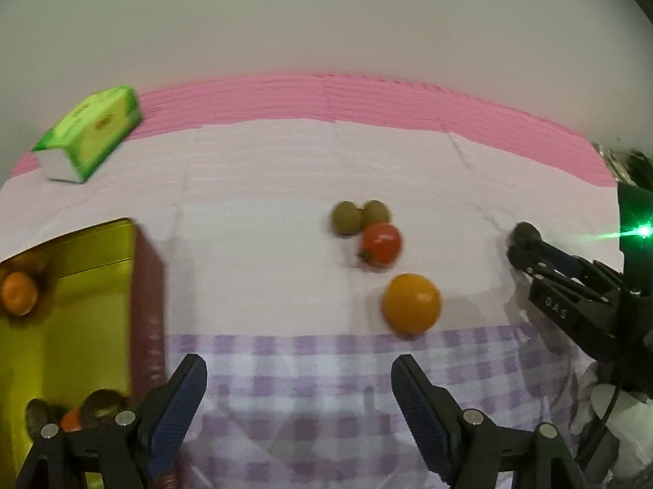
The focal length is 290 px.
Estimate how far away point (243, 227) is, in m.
0.221
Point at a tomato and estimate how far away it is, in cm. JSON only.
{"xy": [380, 238], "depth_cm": 18.8}
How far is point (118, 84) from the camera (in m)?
0.334
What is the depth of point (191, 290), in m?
0.196
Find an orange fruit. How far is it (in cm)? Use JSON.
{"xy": [412, 302], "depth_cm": 16.3}
